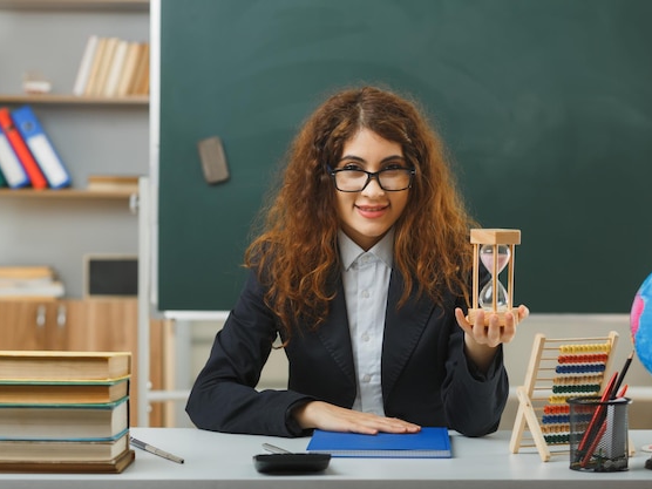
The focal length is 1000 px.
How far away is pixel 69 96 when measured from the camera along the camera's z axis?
4758mm

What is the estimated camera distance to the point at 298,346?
2.25m

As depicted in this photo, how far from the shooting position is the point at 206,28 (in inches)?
137

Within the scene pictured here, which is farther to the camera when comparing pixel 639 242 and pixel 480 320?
pixel 639 242

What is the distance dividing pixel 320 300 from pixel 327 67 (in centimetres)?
144

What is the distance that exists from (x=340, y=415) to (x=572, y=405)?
454mm

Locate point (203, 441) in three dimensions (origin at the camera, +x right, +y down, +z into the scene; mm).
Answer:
(-221, 355, 1810)

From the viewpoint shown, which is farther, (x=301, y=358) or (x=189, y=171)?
(x=189, y=171)

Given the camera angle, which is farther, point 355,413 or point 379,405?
point 379,405

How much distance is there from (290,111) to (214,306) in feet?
2.38

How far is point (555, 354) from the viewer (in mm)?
3198

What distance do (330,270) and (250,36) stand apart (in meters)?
1.48

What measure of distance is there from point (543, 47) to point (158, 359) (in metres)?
2.00

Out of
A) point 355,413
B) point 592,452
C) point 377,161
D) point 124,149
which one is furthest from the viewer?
point 124,149

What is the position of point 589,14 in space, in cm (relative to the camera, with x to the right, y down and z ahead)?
(91, -79, 344)

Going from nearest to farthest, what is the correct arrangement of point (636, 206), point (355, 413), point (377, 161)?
1. point (355, 413)
2. point (377, 161)
3. point (636, 206)

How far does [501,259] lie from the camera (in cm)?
168

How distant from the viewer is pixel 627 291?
136 inches

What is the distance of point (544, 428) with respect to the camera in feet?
5.46

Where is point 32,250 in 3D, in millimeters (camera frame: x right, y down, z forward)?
(-1478, 30, 5061)

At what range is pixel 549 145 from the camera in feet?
11.4

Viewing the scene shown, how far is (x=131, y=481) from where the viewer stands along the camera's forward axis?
145 centimetres

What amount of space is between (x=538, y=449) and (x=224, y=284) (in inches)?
79.1
